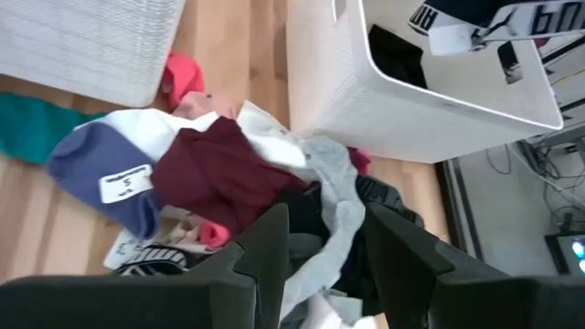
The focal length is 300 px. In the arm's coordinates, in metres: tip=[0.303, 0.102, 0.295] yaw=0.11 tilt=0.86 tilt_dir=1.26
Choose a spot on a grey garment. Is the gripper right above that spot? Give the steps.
Grey garment: pixel (315, 277)
Spot straight below the gripper: (200, 267)
Error right in the image: about 0.089 m
Error up in the image: about -0.014 m
Image right, in the arm's axes = (cos(yaw), sin(yaw)) = (cos(0.11), sin(0.11)) = (0.994, 0.110)
Image up, in the arm's axes = (-sin(yaw), cos(yaw)) = (-0.110, 0.994)
Move = error right * image right + error up * image up = 0.089 * (0.994, 0.110) + (-0.014) * (-0.110, 0.994) = (0.090, -0.004) m
New position = tip + move = (0.303, 0.102) + (0.090, -0.004) = (0.393, 0.098) m
Distance to move = sqrt(0.090^2 + (-0.004)^2) = 0.090 m
Lined up (within 0.02 m)? 0.090 >= 0.02, so no
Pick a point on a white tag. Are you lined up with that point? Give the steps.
White tag: pixel (126, 183)
Spot straight below the gripper: (200, 267)
Error right in the image: about -0.092 m
Error up in the image: about 0.076 m
Image right, in the arm's axes = (cos(yaw), sin(yaw)) = (cos(0.11), sin(0.11)) = (0.994, 0.110)
Image up, in the arm's axes = (-sin(yaw), cos(yaw)) = (-0.110, 0.994)
Move = error right * image right + error up * image up = -0.092 * (0.994, 0.110) + 0.076 * (-0.110, 0.994) = (-0.100, 0.065) m
New position = tip + move = (0.303, 0.102) + (-0.100, 0.065) = (0.203, 0.167) m
Distance to move = sqrt((-0.100)^2 + 0.065^2) = 0.119 m
Lined up (within 0.02 m)? 0.119 >= 0.02, so no
